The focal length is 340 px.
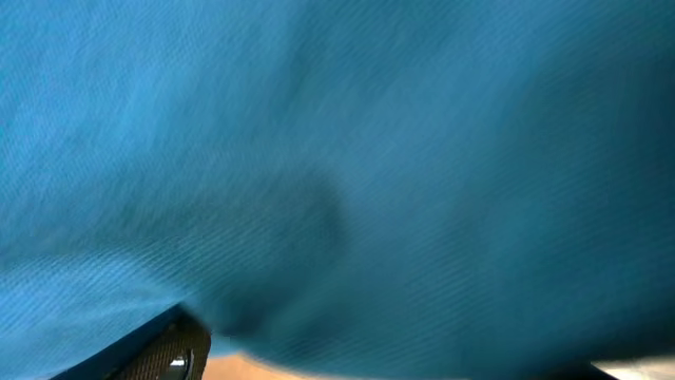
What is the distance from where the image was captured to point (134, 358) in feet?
0.197

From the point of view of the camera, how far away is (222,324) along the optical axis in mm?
96

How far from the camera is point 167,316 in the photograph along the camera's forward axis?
0.076m

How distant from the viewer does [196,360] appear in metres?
0.085

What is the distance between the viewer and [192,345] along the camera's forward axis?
0.270 feet

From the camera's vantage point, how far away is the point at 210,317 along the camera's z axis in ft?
0.314

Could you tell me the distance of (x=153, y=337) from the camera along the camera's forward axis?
0.220 feet
